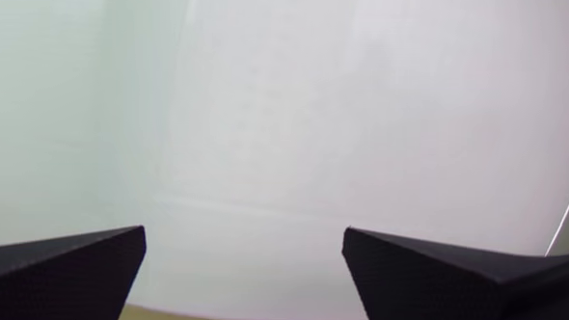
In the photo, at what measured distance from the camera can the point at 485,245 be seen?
0.747m

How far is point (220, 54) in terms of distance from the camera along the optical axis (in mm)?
469

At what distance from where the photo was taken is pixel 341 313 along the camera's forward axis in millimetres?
679

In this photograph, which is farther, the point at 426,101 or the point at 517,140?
the point at 517,140

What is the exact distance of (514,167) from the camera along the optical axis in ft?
2.271

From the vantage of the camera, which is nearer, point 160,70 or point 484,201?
point 160,70

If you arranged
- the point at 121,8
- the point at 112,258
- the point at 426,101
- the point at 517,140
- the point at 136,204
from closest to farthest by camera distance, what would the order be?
the point at 112,258 < the point at 121,8 < the point at 136,204 < the point at 426,101 < the point at 517,140

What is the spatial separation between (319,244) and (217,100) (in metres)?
0.322

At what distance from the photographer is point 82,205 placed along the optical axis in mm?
488

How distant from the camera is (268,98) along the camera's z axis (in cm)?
50.7

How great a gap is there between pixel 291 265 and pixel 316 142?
0.791ft

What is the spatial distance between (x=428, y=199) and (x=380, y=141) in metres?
0.186

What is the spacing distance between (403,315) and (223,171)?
0.470 metres

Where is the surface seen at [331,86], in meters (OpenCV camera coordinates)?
(0.076, -0.117, 0.523)

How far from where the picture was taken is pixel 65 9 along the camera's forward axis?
15.26 inches

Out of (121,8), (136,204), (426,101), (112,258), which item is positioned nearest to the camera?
(112,258)

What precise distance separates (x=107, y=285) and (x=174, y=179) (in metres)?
0.457

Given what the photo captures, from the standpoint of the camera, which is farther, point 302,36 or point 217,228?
point 217,228

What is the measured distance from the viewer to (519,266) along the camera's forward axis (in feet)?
0.170

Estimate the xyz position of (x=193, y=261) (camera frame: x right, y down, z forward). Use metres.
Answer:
(-0.160, 0.184, 0.564)

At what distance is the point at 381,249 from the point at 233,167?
455mm

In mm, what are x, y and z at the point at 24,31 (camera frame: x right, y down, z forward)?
(-405, -205, 379)

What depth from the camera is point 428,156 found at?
611 millimetres
